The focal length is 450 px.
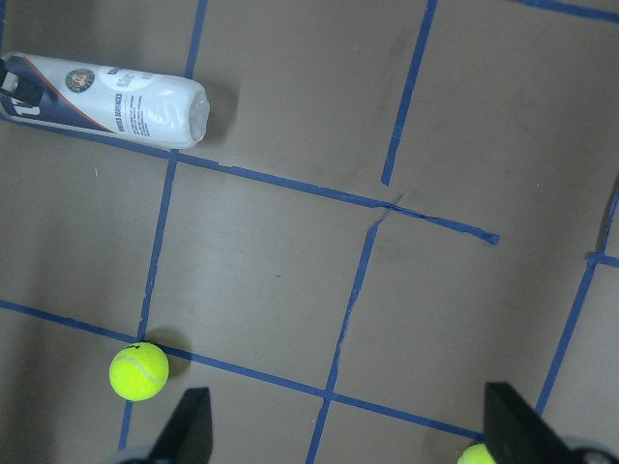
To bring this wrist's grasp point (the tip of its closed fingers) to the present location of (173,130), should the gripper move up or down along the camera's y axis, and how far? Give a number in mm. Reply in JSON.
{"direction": "up", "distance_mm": 159}

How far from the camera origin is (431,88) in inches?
18.68

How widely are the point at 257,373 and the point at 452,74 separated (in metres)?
0.399

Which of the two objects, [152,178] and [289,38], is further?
[152,178]

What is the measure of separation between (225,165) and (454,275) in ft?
0.927

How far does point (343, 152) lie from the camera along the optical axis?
1.616 feet

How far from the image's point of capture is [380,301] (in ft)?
1.662

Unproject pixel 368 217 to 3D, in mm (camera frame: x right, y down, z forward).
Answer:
(64, -17, 497)

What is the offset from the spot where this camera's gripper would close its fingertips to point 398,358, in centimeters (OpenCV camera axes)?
(8.8, 8.4, 35.1)

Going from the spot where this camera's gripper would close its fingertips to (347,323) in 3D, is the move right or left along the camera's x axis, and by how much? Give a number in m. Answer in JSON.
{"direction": "right", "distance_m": 0.030}

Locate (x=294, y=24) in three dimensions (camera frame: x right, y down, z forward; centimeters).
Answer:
(-1.7, -22.5, 48.3)

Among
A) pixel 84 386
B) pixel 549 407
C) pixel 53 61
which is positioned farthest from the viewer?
pixel 84 386

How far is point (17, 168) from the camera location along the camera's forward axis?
0.539 m

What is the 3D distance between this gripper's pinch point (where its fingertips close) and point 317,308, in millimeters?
357

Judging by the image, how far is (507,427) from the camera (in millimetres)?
128

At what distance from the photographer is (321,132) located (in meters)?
0.493

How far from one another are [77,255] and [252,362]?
248mm

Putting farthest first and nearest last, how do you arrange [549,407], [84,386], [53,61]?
1. [84,386]
2. [549,407]
3. [53,61]

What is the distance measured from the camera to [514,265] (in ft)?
1.593

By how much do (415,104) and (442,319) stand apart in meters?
0.237

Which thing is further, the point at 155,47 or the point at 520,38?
the point at 155,47

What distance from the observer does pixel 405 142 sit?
48.4cm

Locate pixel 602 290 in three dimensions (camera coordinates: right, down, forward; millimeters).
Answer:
(311, 61, 478)

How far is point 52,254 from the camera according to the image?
0.546 metres

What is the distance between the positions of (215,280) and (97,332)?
166mm

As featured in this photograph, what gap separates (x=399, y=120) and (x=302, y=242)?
17.1 cm
